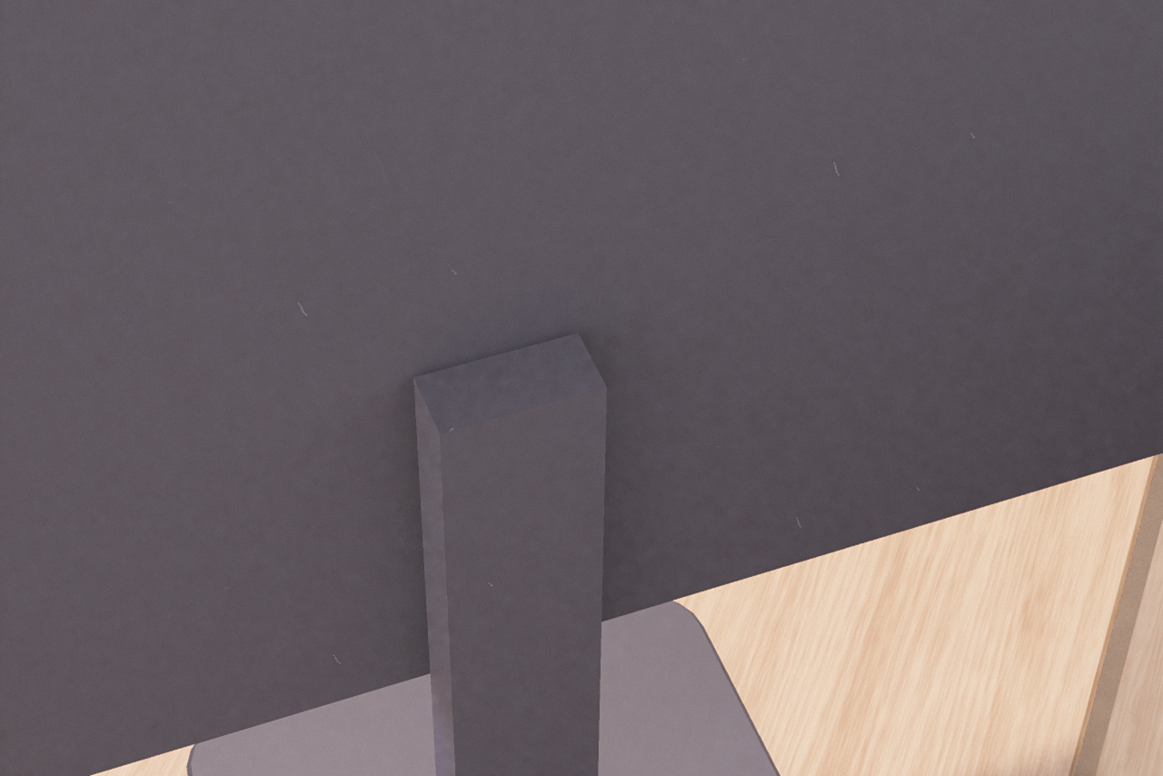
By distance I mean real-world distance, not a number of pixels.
Operator: Distance, the point at (517, 708) to the point at (212, 768)? Tell me briefly.
Robot: 0.175 m or so.
Operator: Please estimate how far the point at (67, 671) lies from the point at (648, 571). Tell me briefly.
Robot: My estimate is 0.210 m.
Operator: How far off is the point at (67, 671) from whoever took this picture? Tell me briefly.
Robot: Depth: 0.889 m.
Operator: How far from the camera would you say the point at (925, 496) is? Tell me briefly.
Robot: Estimated at 0.999 m.
